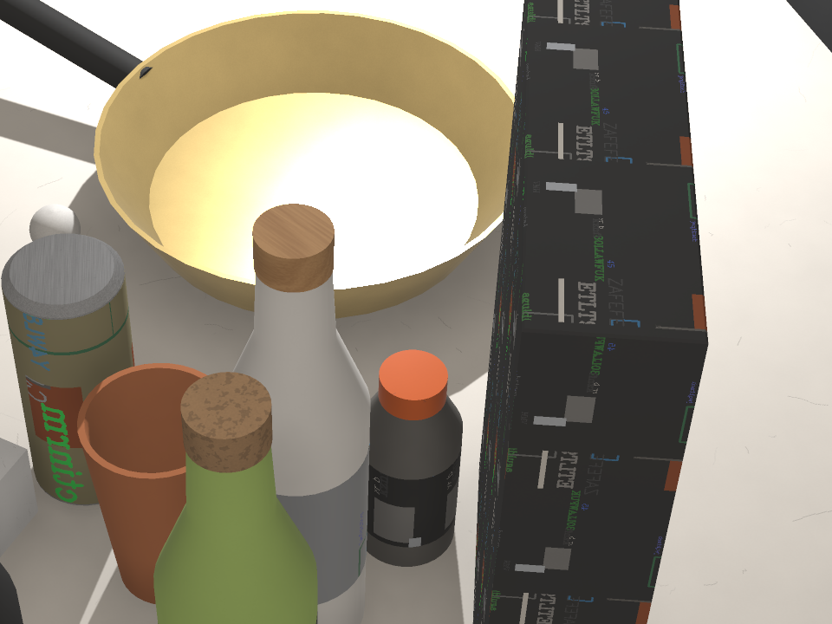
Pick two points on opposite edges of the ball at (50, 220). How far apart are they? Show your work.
True size ≈ 2.5 cm
Edge pixels: (30, 224), (77, 217)
Size in pixels = √((77 − 30)² + (224 − 217)²) = 48 px
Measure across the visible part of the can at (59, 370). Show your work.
True size ≈ 5.2 cm
Edge pixels: (18, 376), (134, 362)
Size in pixels = √((134 − 18)² + (376 − 362)²) = 117 px
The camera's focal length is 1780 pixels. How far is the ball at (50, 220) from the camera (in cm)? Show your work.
Distance from the camera = focal length × true size ÷ size in pixels = 1780 × 2.5 ÷ 48 = 92.7 cm
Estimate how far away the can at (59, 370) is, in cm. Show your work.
Distance from the camera = focal length × true size ÷ size in pixels = 1780 × 5.2 ÷ 117 = 79.1 cm
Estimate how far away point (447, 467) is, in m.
0.793
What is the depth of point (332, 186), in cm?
101.5
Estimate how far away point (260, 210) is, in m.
0.999
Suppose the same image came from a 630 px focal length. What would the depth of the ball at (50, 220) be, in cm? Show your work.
Distance from the camera = focal length × true size ÷ size in pixels = 630 × 2.5 ÷ 48 = 32.8 cm
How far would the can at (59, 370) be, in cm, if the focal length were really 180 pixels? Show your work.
Distance from the camera = focal length × true size ÷ size in pixels = 180 × 5.2 ÷ 117 = 8.0 cm
